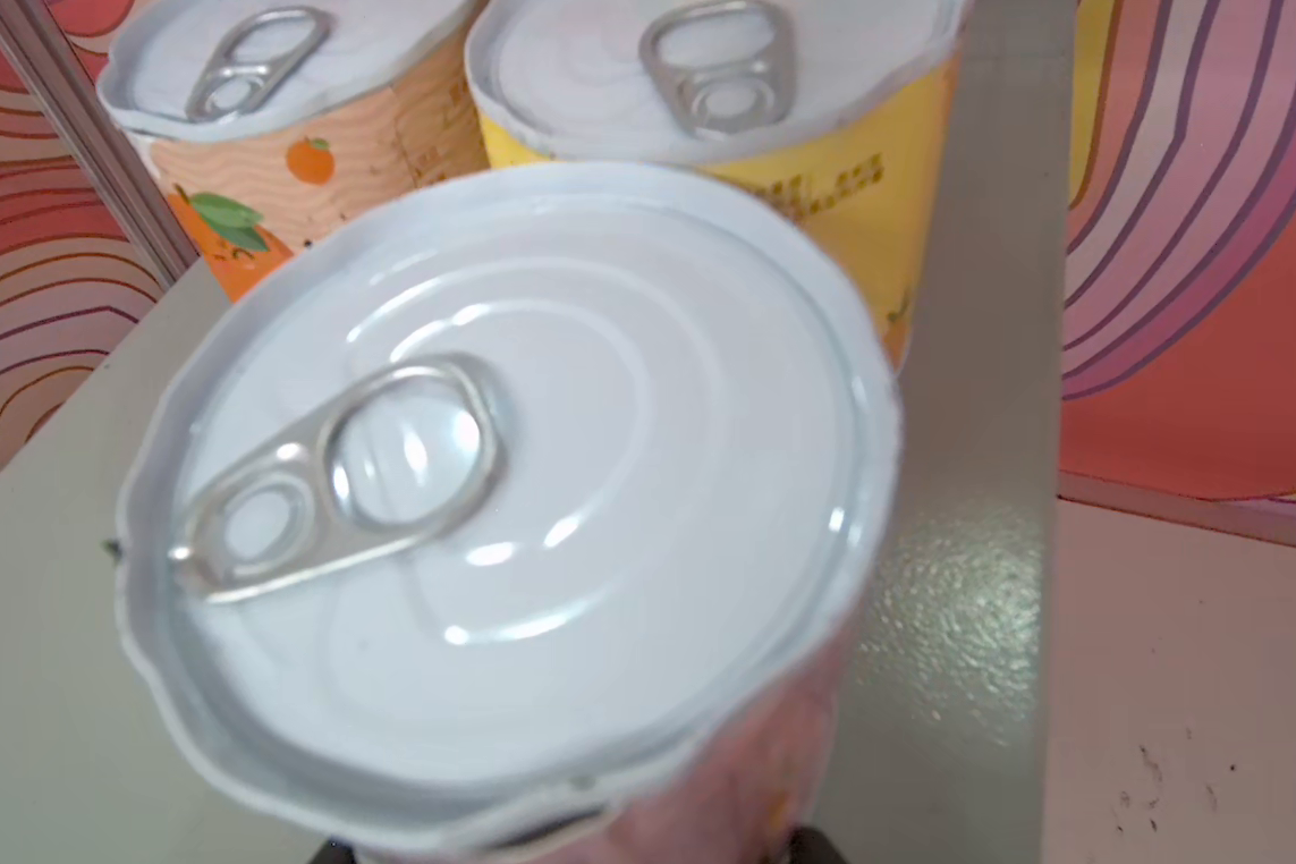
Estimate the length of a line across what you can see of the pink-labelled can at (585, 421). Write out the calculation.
Actual size ≈ 7.0 cm
Edges: (354, 844), (717, 182)
Size in the image = √((717 − 354)² + (844 − 182)²) = 755 px
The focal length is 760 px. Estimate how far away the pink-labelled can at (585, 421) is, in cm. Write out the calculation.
Distance from the camera = focal length × actual size ÷ size in the image = 760 × 7.0 ÷ 755 = 7.0 cm
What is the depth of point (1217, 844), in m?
0.383
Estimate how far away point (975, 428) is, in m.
0.136
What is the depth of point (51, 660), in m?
0.142
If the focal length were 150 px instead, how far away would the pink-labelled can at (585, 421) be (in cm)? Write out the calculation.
Distance from the camera = focal length × actual size ÷ size in the image = 150 × 7.0 ÷ 755 = 1.4 cm
